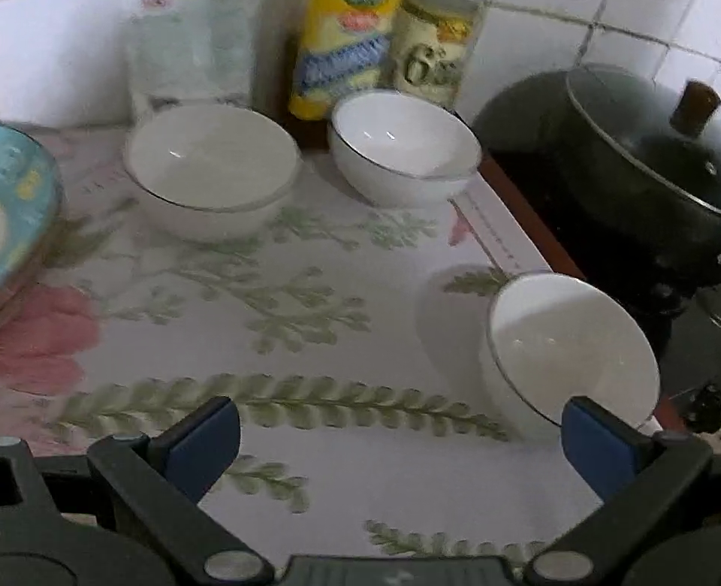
Is there a floral cloth in this image? Answer yes or no.
Answer:
yes
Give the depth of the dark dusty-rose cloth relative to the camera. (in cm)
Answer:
This photo doesn't show any dark dusty-rose cloth.
How far is the dark pot from me, looking through this camera, in cm?
Answer:
39.5 cm
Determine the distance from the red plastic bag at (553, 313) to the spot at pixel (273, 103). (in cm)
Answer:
There isn't a red plastic bag in this view.
